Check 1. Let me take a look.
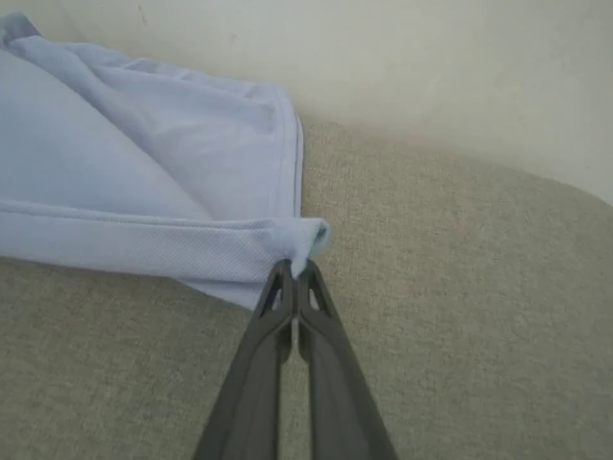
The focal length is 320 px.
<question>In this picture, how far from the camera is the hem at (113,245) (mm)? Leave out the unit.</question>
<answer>138</answer>
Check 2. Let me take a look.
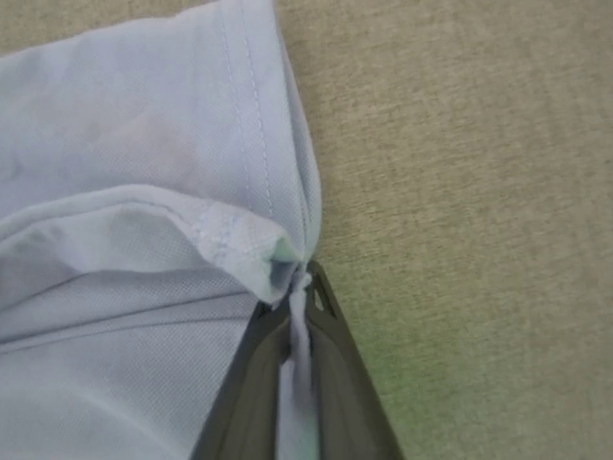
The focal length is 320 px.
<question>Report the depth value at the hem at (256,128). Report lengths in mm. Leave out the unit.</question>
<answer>100</answer>
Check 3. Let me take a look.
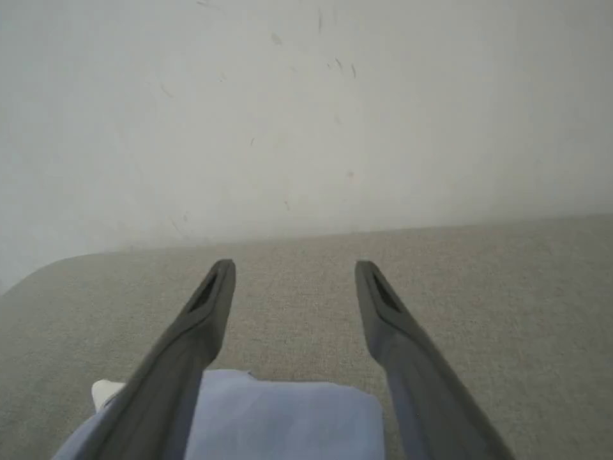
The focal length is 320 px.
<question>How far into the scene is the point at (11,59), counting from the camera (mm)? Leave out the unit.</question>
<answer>524</answer>
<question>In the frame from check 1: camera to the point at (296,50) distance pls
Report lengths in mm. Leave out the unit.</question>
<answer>343</answer>
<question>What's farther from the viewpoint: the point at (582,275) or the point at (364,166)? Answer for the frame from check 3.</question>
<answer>point at (364,166)</answer>
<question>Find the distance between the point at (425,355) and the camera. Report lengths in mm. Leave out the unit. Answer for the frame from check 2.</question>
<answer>107</answer>
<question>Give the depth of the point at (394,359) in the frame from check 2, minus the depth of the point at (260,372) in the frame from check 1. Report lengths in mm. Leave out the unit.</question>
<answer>43</answer>
